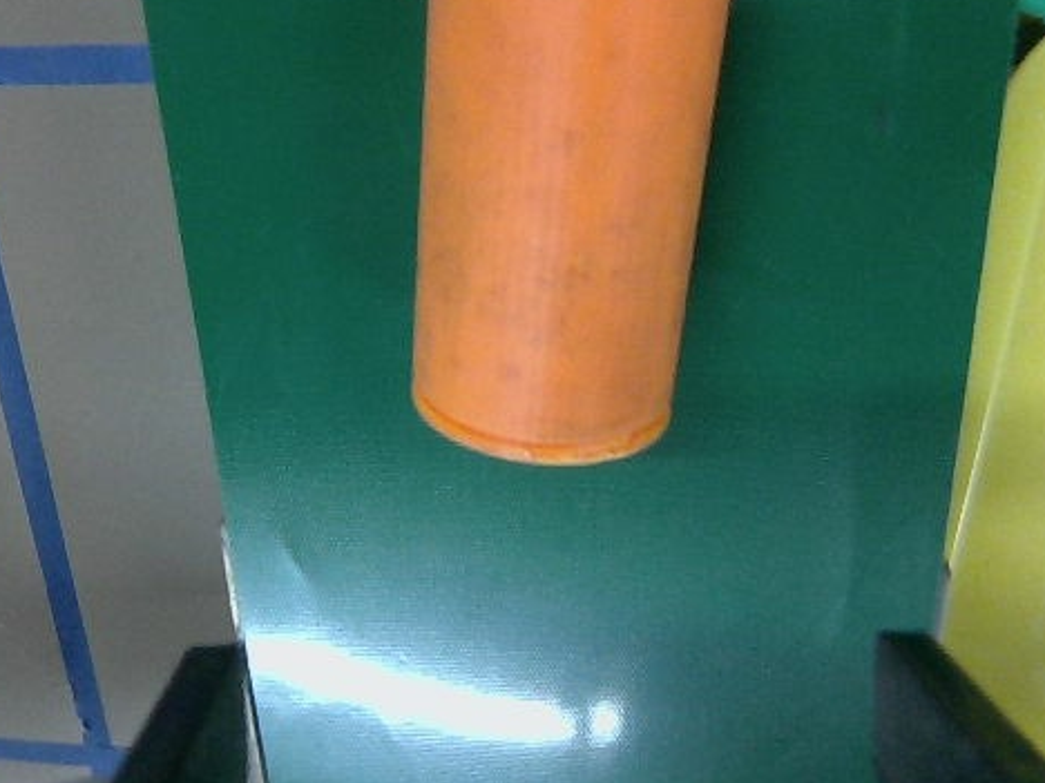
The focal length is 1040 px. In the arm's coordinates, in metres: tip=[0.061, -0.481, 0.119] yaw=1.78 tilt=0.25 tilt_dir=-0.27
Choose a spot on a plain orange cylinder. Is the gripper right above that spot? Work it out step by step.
Plain orange cylinder: pixel (572, 32)
Going straight down, the gripper lands at: (564, 481)
Gap right in the image ≈ 0.002 m
Gap up in the image ≈ 0.093 m
Image right, in the arm's axes = (cos(yaw), sin(yaw)) = (cos(1.78), sin(1.78)) = (-0.208, 0.978)
Image up, in the arm's axes = (-sin(yaw), cos(yaw)) = (-0.978, -0.208)
Move = gap right × image right + gap up × image up = 0.002 × (-0.208, 0.978) + 0.093 × (-0.978, -0.208) = (-0.091, -0.017) m
Target = tip + move = (0.061, -0.481) + (-0.091, -0.017) = (-0.030, -0.498) m
Length of the move = √((-0.091)² + (-0.017)²) = 0.093 m
Lined up (within 0.02 m)? 0.093 ≥ 0.02, so no
